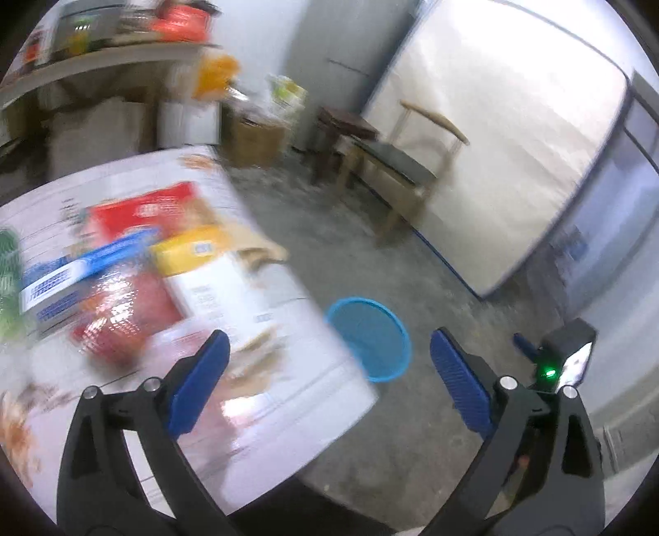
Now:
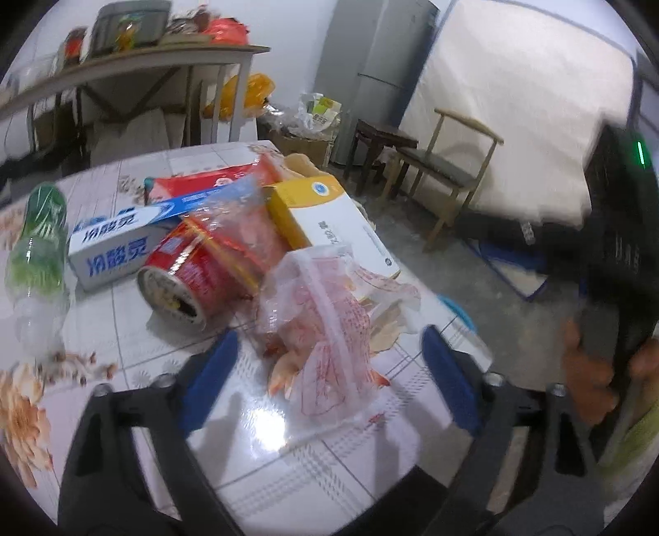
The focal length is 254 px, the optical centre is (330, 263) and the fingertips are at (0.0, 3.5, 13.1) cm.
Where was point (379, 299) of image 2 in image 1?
[242, 359]
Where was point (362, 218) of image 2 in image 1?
[238, 279]
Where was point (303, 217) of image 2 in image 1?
[180, 285]
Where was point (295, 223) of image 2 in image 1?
[174, 291]
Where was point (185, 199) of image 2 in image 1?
[106, 252]
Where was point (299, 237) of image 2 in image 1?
[181, 302]
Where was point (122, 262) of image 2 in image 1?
[62, 310]
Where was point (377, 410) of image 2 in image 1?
[242, 443]
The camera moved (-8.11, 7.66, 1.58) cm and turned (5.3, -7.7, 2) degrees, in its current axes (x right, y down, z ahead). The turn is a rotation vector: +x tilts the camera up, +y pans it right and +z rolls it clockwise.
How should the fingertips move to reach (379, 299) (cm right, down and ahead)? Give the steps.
Match in image 1: (242, 359)
Lens distortion: too large to triangulate
Estimated depth: about 19.4 cm
Right of the camera = (x - centre x) * depth / focal length = (379 - 330) * 19.4 / 254 = 3.7 cm
Down from the camera = (y - centre y) * depth / focal length = (299 - 263) * 19.4 / 254 = 2.7 cm
From the fingertips = (right, down, depth) - fingertips = (3.7, 2.7, 19.4) - (0.0, 3.5, 13.1) = (3.7, -0.8, 6.3) cm
Between the fingers? no
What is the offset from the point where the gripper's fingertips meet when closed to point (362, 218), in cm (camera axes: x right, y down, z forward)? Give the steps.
Match in image 1: (238, 279)
Lens distortion: small
Corrected for the turn = (238, 279) rotated by (-5.3, 7.7, -2) degrees = (275, 304)
Disparity in x = 275 - 362 = -87 px
Pixels from centre = 275 - 330 = -55 px
Depth = (focal length * move right - pixels from centre * move ahead) / disparity = (254 * (-8.11) - (-55) * 1.58) / (-87) = (-2059.94 - (-86.9)) / (-87) = -1973.04 / (-87) = 22.7 cm
Right of the camera = (x - centre x) * depth / focal length = (362 - 330) * 22.7 / 254 = 2.9 cm
Down from the camera = (y - centre y) * depth / focal length = (218 - 263) * 22.7 / 254 = -4.0 cm
From the fingertips = (right, down, depth) - fingertips = (2.9, -4.0, 22.7) - (0.0, 3.5, 13.1) = (2.9, -7.5, 9.6) cm
Between the fingers? no
